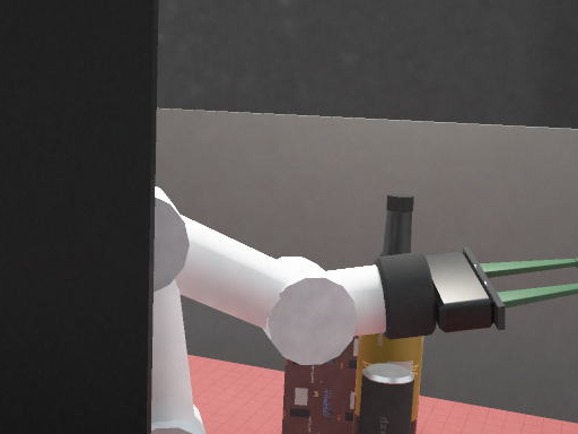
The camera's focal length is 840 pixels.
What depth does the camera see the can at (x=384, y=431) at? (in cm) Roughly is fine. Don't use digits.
eighty-seven centimetres
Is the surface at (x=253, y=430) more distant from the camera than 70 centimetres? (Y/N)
Y
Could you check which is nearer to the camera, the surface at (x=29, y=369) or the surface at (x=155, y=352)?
the surface at (x=29, y=369)
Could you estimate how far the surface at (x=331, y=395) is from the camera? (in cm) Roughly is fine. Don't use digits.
eighty-eight centimetres
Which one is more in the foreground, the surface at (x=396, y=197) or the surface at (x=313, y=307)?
the surface at (x=313, y=307)
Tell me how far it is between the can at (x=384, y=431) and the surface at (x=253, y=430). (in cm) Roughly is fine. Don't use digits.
twenty-three centimetres
